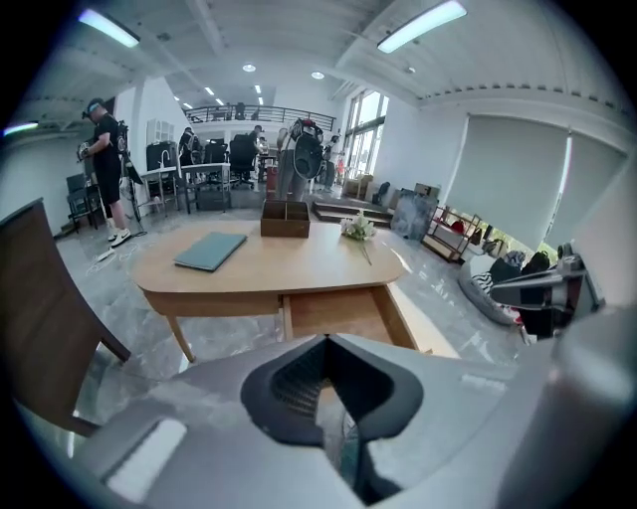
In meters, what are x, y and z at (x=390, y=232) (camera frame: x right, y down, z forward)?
(1.192, -0.466, 2.481)

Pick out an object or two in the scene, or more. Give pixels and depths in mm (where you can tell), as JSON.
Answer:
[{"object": "drawer", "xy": [343, 312], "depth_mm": 449}, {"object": "brown box", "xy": [284, 217]}, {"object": "table", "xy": [270, 265], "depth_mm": 407}]

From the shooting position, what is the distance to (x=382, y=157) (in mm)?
3288

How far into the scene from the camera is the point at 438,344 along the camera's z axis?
0.713m

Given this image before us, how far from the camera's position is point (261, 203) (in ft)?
8.392

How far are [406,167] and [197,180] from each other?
165.01 inches

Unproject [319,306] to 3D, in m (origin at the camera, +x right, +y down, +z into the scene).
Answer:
(-0.008, 0.148, 0.448)

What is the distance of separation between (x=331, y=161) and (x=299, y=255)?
401.0 centimetres

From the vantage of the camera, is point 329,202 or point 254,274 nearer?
point 254,274

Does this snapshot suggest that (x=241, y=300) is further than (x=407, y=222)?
No

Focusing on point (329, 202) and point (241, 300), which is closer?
point (241, 300)

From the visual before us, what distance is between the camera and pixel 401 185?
2856 millimetres

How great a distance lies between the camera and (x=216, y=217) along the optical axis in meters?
1.961

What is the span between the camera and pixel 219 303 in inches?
13.58

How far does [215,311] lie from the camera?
35.5 cm

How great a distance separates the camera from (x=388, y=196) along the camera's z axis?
10.523 ft

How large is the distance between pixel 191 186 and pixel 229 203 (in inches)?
30.95

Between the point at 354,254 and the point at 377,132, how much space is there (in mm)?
5206
